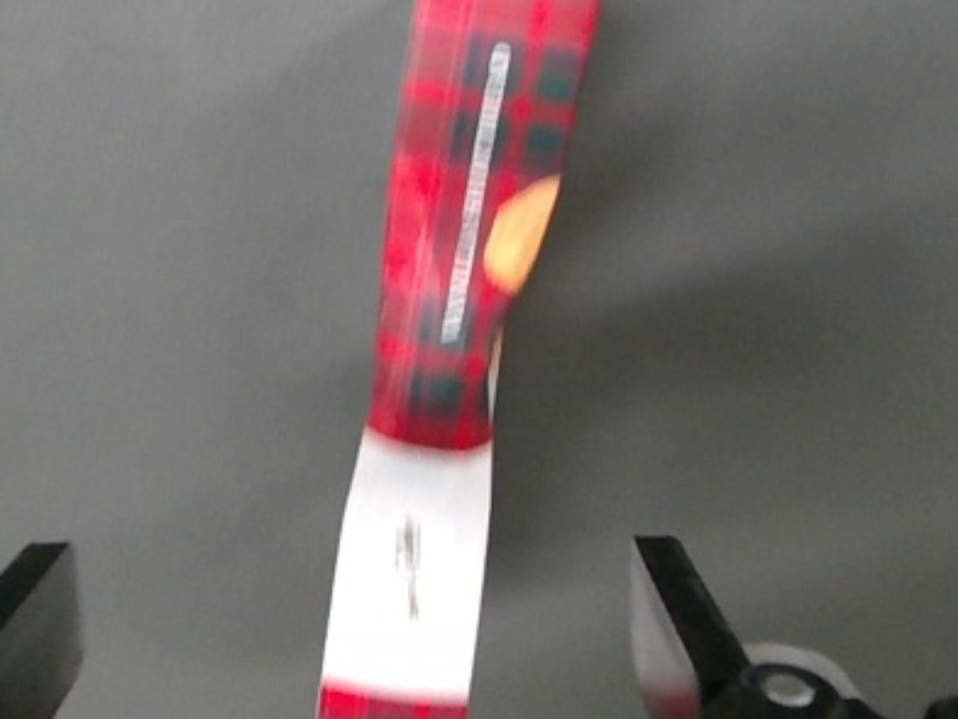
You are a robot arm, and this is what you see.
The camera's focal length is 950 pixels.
How far ahead along the tool axis is the box at (472, 228) from the TCP? I need it in centimeters. Tell me briefly. Answer: 6.3 cm or so.
So is the box at (472, 228) left of the fingers, or right of them? Tell me briefly. Answer: The box at (472, 228)? right.
